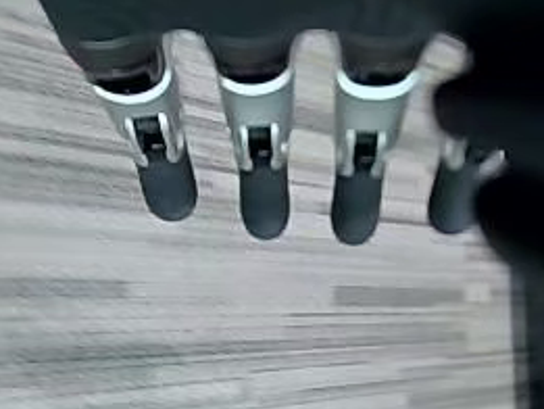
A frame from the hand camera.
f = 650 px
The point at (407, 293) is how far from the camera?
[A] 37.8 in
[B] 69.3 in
A

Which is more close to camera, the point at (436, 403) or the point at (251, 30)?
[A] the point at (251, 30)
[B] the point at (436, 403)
A

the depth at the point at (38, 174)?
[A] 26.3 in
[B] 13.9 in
A

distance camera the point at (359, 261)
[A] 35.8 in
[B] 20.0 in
A

